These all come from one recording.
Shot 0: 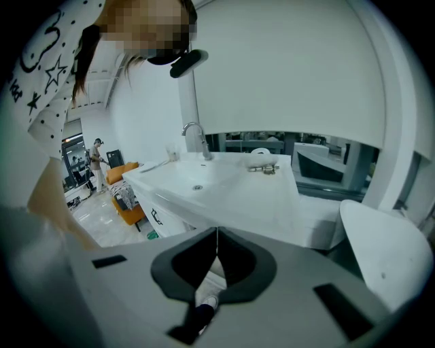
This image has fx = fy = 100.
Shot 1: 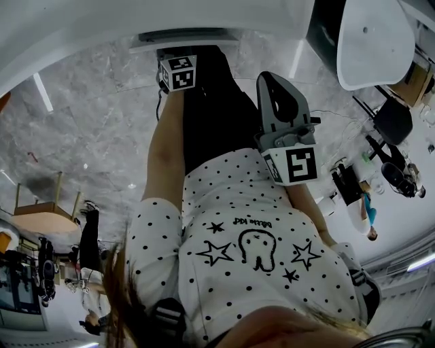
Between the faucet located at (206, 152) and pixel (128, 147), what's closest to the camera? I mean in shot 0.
The faucet located at (206, 152).

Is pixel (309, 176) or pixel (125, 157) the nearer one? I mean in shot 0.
Pixel (309, 176).

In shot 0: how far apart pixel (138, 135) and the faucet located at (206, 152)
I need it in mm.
1319 mm.

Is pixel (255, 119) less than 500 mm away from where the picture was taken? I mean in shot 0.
No.

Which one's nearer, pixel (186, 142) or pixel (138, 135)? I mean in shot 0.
Pixel (186, 142).

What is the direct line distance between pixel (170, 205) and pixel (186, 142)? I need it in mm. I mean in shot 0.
682 mm.

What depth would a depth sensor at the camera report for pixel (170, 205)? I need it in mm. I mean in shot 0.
283 mm.

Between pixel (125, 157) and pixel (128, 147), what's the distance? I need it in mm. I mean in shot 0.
768 mm.

